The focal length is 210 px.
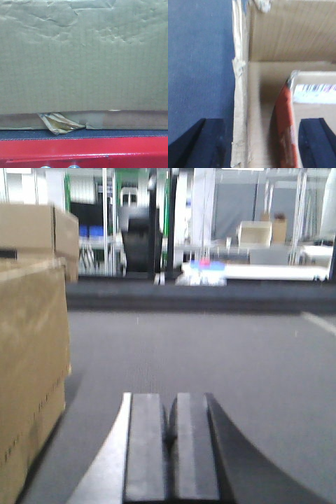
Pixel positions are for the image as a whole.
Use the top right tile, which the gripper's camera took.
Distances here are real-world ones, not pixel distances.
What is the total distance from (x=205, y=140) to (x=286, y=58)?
0.332 m

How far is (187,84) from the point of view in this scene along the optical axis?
40.3 centimetres

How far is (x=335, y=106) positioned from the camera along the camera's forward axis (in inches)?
14.73

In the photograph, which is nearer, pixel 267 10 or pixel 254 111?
pixel 267 10

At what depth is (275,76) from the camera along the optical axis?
400 mm

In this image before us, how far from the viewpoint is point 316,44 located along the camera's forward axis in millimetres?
350

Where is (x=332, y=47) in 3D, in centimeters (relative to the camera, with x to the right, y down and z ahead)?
(13.9, -6.2, 35.9)

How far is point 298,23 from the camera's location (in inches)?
11.63

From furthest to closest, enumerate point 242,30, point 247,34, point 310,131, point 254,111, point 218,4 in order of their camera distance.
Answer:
point 218,4, point 254,111, point 247,34, point 242,30, point 310,131

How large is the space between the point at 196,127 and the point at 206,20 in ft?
1.301

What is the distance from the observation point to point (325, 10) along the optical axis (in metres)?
0.268

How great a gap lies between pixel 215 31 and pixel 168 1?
0.380ft

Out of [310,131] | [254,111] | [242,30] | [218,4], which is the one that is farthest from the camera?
[218,4]

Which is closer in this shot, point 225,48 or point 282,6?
point 282,6

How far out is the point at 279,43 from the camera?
1.136ft

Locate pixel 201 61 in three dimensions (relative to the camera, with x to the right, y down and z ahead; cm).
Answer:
(-9.8, -4.4, 41.8)

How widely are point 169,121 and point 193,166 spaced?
1.095 feet

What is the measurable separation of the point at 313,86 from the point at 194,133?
0.689ft

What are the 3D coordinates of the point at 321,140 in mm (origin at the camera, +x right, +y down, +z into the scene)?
(27, 22, 84)

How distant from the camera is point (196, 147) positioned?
0.276ft

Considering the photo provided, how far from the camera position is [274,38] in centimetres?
33.3

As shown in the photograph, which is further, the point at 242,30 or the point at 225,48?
the point at 225,48

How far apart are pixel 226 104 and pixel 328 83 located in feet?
0.650
